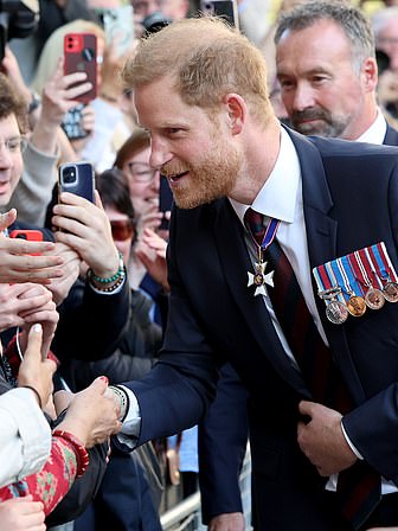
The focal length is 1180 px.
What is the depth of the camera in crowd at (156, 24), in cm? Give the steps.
Edge pixels: (142, 34), (171, 19)
Actual size ≈ 12.5 cm
Size in pixels = sqrt((171 - 142)^2 + (34 - 19)^2) = 33 px
Depth = focal length * actual size / size in pixels = 1180 * 12.5 / 33 = 447.0 cm
